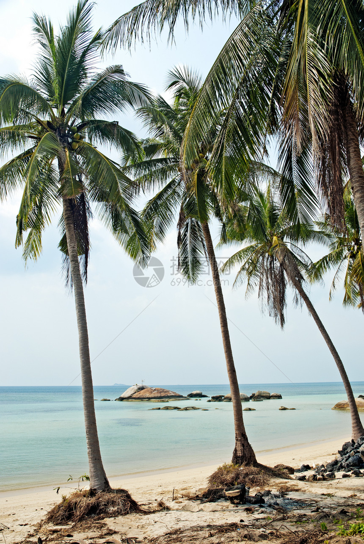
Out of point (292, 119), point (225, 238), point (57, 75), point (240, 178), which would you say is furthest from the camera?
point (225, 238)

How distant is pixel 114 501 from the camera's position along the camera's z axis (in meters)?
5.97

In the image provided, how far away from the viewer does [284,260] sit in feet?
42.9

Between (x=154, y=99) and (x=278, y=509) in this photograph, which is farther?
(x=154, y=99)

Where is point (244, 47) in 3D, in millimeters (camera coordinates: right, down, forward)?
(870, -3133, 5117)

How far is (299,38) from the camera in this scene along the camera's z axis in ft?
15.9

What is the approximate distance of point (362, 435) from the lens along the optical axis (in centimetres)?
1076

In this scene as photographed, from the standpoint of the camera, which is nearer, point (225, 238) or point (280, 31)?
point (280, 31)

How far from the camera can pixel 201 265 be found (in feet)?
37.7

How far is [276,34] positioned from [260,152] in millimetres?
1928

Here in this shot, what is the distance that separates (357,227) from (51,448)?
16848 millimetres

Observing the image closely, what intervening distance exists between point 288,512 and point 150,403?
46.5 m

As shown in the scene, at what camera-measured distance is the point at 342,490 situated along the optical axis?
669 centimetres

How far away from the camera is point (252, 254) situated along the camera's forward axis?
561 inches

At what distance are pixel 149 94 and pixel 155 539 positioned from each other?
8215 mm

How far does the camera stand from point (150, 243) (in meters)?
10.8

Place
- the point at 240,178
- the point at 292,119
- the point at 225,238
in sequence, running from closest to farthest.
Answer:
the point at 292,119
the point at 240,178
the point at 225,238

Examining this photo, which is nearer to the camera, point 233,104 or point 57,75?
point 233,104

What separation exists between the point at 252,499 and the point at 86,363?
3.67 m

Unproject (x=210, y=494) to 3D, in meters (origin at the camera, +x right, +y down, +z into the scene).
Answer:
(0.52, 4.02, 6.65)

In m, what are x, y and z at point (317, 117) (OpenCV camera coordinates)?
(1.59, -1.82, 4.32)

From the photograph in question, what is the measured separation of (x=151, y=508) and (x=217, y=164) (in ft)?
19.6

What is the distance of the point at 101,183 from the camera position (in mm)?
7461
